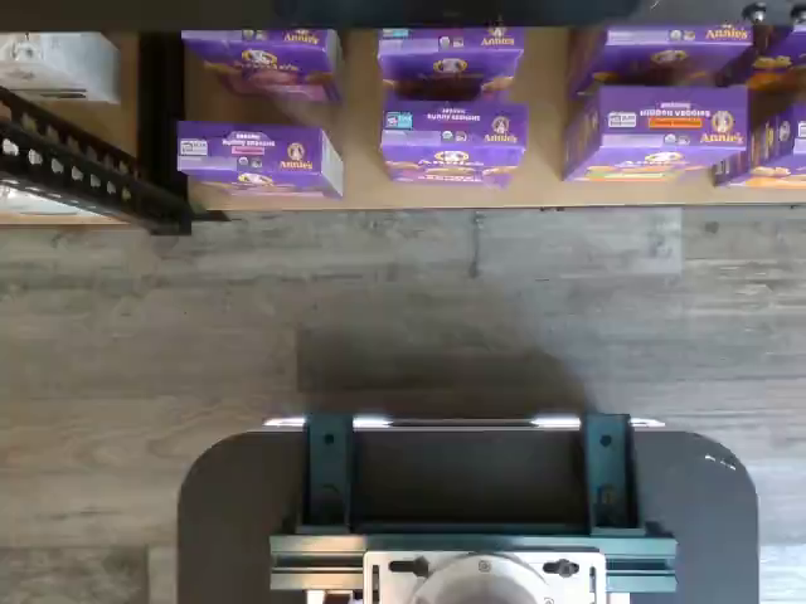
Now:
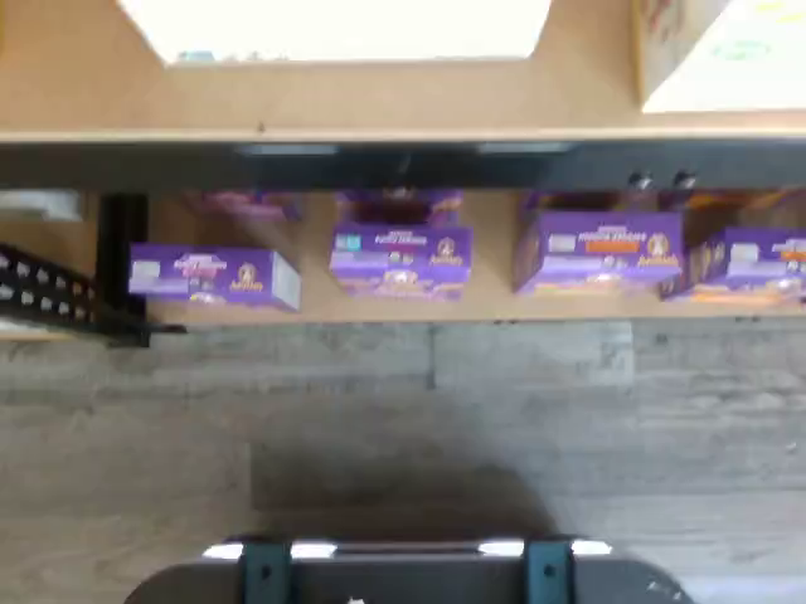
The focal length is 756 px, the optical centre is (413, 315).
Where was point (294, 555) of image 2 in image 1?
[355, 425]
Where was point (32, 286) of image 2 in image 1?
[80, 162]
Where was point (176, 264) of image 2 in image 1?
[225, 142]
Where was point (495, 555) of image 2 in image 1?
[551, 427]
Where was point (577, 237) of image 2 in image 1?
[638, 113]
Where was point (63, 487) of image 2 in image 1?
[113, 370]
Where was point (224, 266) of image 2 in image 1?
[273, 144]
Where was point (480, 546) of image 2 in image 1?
[533, 421]
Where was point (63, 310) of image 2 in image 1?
[111, 190]
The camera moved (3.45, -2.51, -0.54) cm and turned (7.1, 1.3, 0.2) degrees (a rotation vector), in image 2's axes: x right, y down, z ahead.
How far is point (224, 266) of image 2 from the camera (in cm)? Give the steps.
Same point in image 1: (273, 144)
Lens distortion: small
Corrected for the turn = (273, 144) rotated by (-7.1, -1.3, -0.2) degrees = (258, 240)
Parallax in x = 258 - 224 = 34 px
Pixels from centre = 258 - 413 = -155 px
Depth = (focal length * move right - pixels from centre * move ahead) / parallax = (756 * 3.45 - (-155) * (-0.54)) / 34 = (2608.2 - 83.7) / 34 = 2524.5 / 34 = 74.2 cm
